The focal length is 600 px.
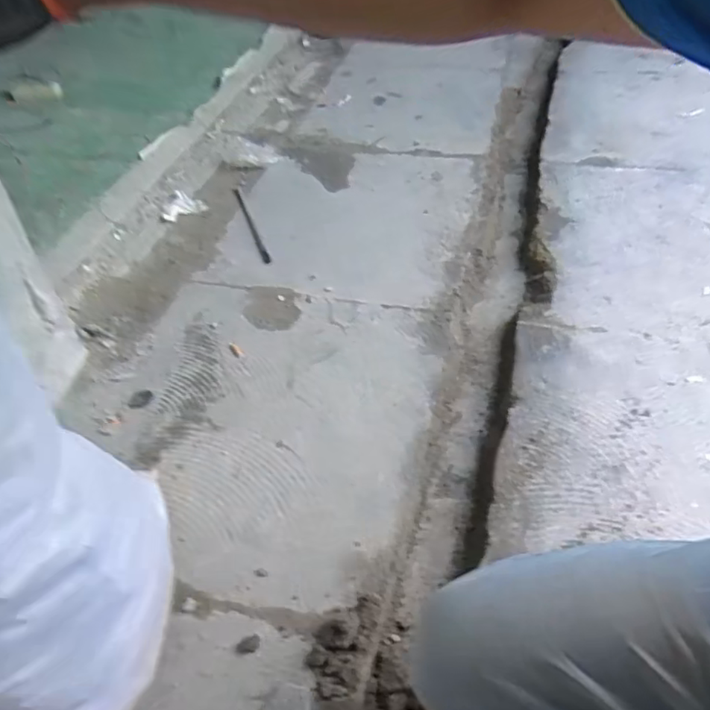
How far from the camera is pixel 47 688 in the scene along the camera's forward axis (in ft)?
1.757

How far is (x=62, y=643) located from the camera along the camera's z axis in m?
0.537

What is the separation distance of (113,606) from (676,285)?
3.498 ft

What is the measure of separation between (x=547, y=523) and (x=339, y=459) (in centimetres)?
30.7

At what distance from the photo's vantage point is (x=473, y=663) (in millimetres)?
442

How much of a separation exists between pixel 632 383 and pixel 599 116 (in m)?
0.928

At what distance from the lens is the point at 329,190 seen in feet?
4.726

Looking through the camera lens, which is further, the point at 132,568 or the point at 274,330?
the point at 274,330

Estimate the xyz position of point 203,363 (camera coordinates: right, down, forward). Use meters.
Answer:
(-0.267, 0.015, 1.050)

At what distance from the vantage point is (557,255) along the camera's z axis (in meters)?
1.199

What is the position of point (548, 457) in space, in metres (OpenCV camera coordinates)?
(0.285, 0.151, 0.880)

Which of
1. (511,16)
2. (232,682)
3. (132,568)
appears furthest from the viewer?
(232,682)

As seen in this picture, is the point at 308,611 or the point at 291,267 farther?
the point at 291,267

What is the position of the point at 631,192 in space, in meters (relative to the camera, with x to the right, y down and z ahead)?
(0.624, -0.368, 1.347)

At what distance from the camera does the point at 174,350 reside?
1.077 meters

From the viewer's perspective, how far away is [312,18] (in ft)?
1.034

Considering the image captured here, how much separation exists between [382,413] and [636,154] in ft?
3.287

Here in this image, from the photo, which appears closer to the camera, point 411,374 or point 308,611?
point 308,611

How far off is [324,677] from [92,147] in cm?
139.2

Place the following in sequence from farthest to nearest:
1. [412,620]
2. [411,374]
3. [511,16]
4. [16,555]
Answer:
[411,374] → [412,620] → [16,555] → [511,16]

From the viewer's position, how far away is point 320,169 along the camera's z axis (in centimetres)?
150.7

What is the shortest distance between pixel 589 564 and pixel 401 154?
126.4cm

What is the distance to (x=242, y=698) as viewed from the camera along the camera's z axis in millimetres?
673
